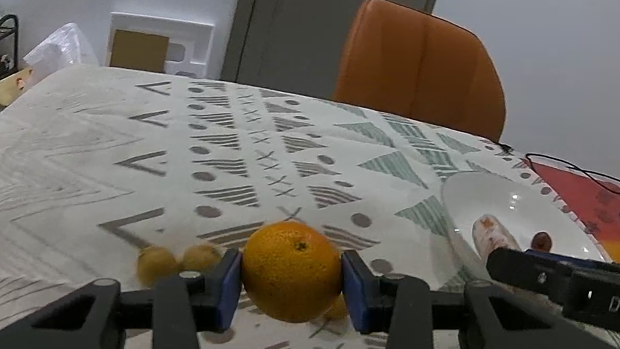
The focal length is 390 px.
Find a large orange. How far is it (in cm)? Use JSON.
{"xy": [290, 264], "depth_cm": 13.4}
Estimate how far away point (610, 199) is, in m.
0.606
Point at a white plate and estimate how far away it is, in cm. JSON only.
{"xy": [470, 195], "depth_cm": 36.4}
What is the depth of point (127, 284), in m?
0.204
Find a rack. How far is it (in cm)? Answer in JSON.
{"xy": [7, 27], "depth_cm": 131.6}
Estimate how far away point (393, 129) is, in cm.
52.5
